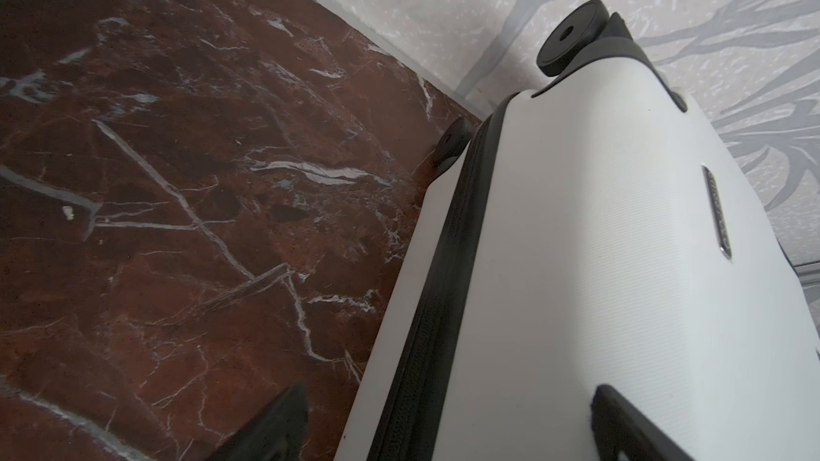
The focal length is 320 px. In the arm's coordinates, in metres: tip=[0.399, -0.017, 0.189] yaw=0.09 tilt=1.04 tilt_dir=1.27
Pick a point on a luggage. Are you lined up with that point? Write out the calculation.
Luggage: at (598, 267)
Where the gripper would land if lowered vertically: (307, 398)
Gap right in the image ≈ 0.049 m
Gap up in the image ≈ 0.041 m
Image right, in the arm's axes = (cos(yaw), sin(yaw)) = (cos(0.09), sin(0.09)) = (0.996, 0.090)
Image up, in the arm's axes = (-sin(yaw), cos(yaw)) = (-0.090, 0.996)
Move = gap right * image right + gap up * image up = 0.049 * (0.996, 0.090) + 0.041 * (-0.090, 0.996) = (0.045, 0.045) m
Target = tip + move = (0.399, -0.017) + (0.045, 0.045) = (0.444, 0.028) m
Distance to move = sqrt(0.045^2 + 0.045^2) = 0.064 m
Lined up (within 0.02 m)? 0.064 >= 0.02, so no
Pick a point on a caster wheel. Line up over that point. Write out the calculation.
Caster wheel: at (579, 29)
Where the gripper would land if lowered vertically: (307, 398)
Gap right in the image ≈ 0.105 m
Gap up in the image ≈ 0.224 m
Image right, in the arm's axes = (cos(yaw), sin(yaw)) = (cos(0.09), sin(0.09)) = (0.996, 0.090)
Image up, in the arm's axes = (-sin(yaw), cos(yaw)) = (-0.090, 0.996)
Move = gap right * image right + gap up * image up = 0.105 * (0.996, 0.090) + 0.224 * (-0.090, 0.996) = (0.084, 0.233) m
Target = tip + move = (0.399, -0.017) + (0.084, 0.233) = (0.483, 0.216) m
Distance to move = sqrt(0.084^2 + 0.233^2) = 0.248 m
Lined up before moving (within 0.02 m)? 0.248 >= 0.02, so no
